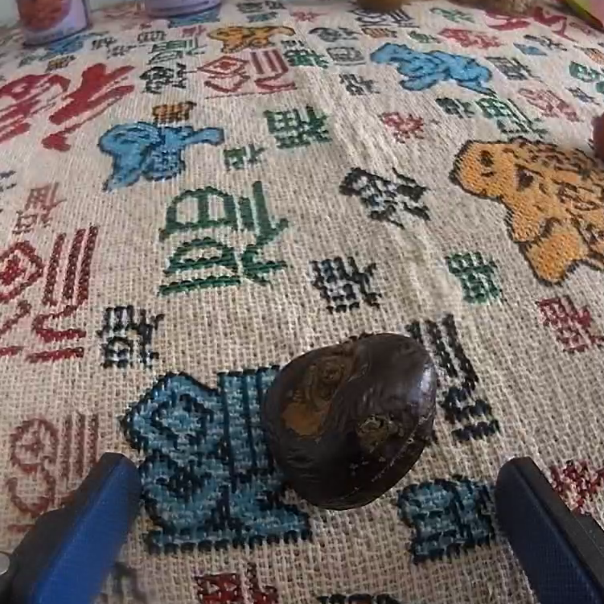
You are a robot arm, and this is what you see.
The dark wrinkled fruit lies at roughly 4 in from the camera.
